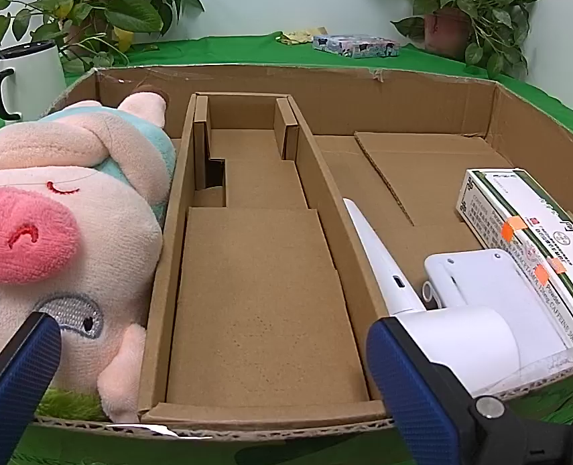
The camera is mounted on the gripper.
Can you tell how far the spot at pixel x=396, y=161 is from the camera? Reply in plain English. Somewhere near 38.4 cm.
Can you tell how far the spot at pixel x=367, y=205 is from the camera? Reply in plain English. Somewhere near 32.0 cm.
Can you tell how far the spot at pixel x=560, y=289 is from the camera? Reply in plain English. Somewhere near 19.1 cm.
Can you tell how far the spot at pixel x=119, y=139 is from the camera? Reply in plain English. Somewhere near 16.8 cm.
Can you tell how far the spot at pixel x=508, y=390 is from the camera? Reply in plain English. Somewhere near 11.1 cm.
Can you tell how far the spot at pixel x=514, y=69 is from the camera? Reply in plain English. Somewhere near 90.8 cm.
